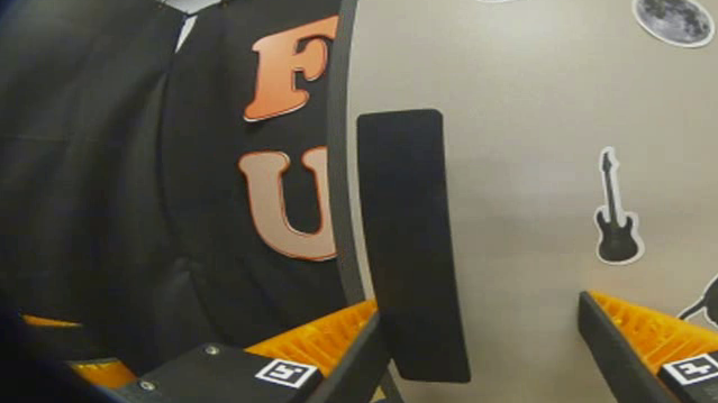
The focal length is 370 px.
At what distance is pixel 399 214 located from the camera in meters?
0.126

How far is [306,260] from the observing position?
2.940 feet

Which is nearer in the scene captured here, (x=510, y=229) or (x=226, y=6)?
(x=510, y=229)

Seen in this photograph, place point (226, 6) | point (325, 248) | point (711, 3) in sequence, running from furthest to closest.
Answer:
point (226, 6) > point (325, 248) > point (711, 3)

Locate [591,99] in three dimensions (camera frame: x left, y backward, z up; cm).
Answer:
(-11.3, -14.2, 5.8)

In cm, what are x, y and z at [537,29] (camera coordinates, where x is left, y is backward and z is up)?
(-8.9, -15.2, 10.5)

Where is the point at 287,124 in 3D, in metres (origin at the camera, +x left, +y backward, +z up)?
(0.188, -0.868, 0.208)

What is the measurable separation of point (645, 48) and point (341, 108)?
0.578 ft

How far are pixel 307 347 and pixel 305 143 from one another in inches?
30.51

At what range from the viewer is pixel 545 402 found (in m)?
0.157

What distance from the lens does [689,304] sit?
0.407 ft

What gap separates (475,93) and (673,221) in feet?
0.428

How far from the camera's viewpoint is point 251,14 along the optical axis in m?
0.963

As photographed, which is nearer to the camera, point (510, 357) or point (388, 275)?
point (388, 275)

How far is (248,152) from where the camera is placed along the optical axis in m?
0.908

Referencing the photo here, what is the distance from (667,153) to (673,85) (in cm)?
4.5

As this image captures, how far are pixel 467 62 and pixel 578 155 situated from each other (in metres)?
0.080

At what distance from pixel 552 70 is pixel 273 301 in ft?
3.115

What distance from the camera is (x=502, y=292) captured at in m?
0.162

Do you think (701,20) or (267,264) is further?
(267,264)

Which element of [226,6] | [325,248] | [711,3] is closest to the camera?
[711,3]

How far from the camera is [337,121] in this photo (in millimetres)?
194

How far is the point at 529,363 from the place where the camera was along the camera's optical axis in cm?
15.9
